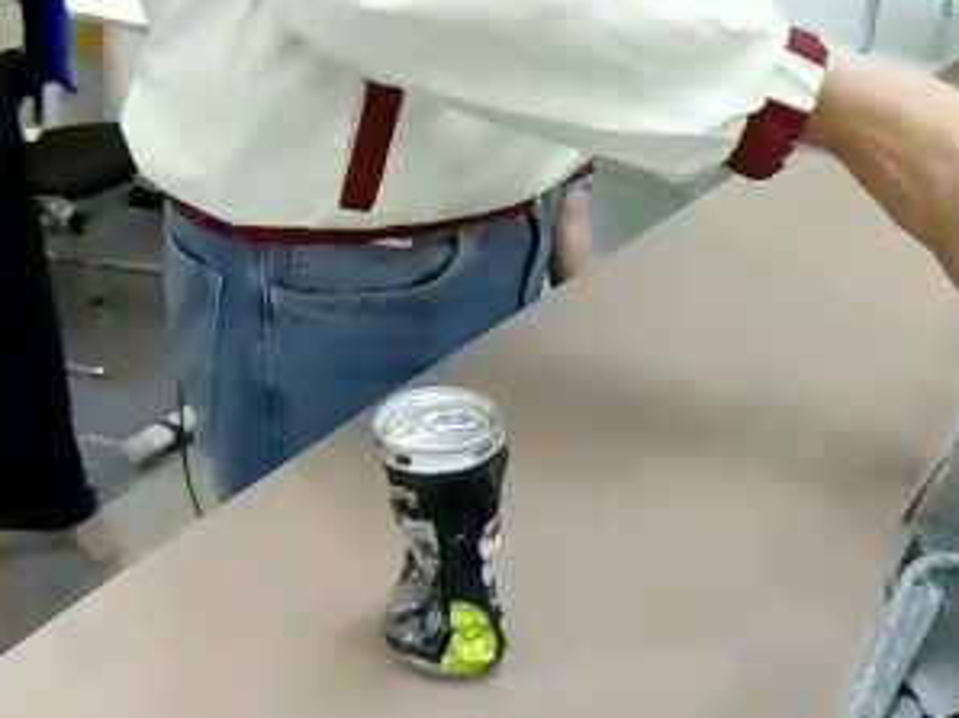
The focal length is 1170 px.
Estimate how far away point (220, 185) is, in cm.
70.6
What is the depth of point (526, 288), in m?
0.889
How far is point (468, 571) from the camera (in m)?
0.513
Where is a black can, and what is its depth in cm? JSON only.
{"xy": [445, 529], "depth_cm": 48.9}
